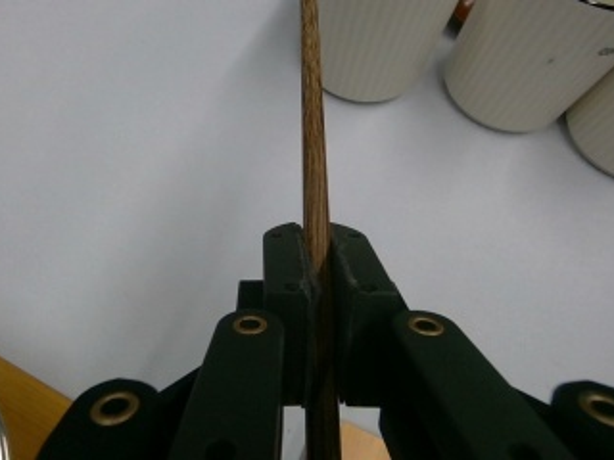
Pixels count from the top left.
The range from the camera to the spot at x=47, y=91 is 10 in.
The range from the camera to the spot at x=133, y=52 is 11 in.
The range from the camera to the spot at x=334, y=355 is 3 in.
